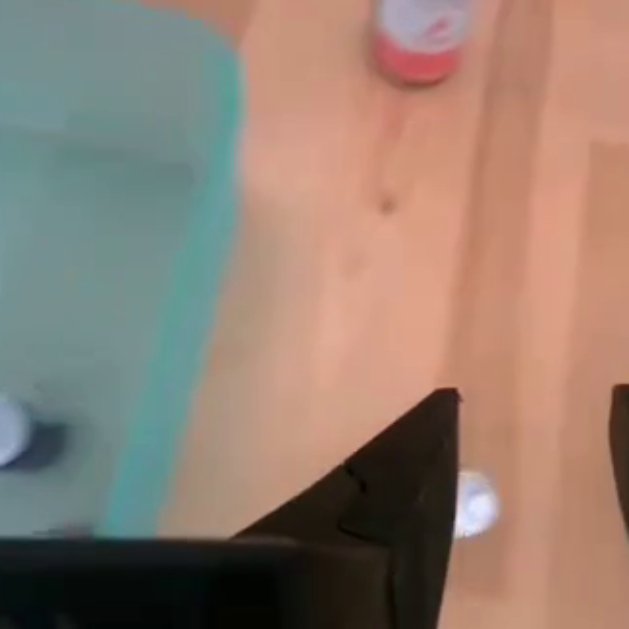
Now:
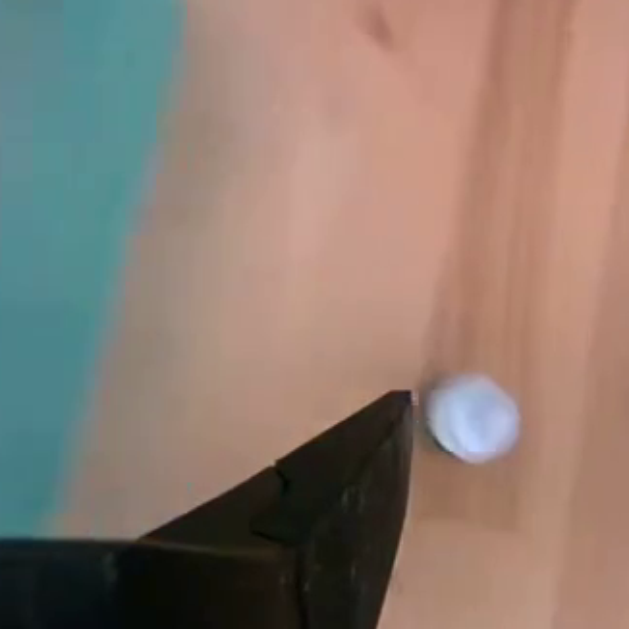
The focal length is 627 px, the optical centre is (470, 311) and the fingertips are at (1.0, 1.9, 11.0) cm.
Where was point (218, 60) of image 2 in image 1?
[264, 232]
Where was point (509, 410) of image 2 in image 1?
[491, 495]
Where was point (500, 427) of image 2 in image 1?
[485, 510]
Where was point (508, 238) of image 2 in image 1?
[489, 355]
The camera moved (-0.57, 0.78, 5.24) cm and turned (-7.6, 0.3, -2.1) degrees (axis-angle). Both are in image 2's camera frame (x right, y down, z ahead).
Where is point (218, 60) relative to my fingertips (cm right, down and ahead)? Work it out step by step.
In image 1: (264, 232)
Lens distortion: small
With the camera's turn undone = (264, 232) rotated by (7.6, -0.3, 2.1) degrees = (259, 137)
Shift in y = 137 − 60 = 77 px
Pixels from centre = 137 − 311 = -174 px
Depth = (focal length × move down − pixels from centre × move ahead) / shift = (627 × 0.78 − (-174) × 5.24) / 77 = (489.06 − (-911.76)) / 77 = 1400.82 / 77 = 18.2 cm
Right of the camera = (x − centre x) × depth / focal length = (218 − 470) × 18.2 / 627 = -7.3 cm
Down from the camera = (y − centre y) × depth / focal length = (60 − 311) × 18.2 / 627 = -7.3 cm
Offset = (right, down, depth) − fingertips = (-7.3, -7.3, 18.2) − (1.0, 1.9, 11.0) = (-8.3, -9.2, 7.2) cm
Would the fingertips close on that exact spot? no
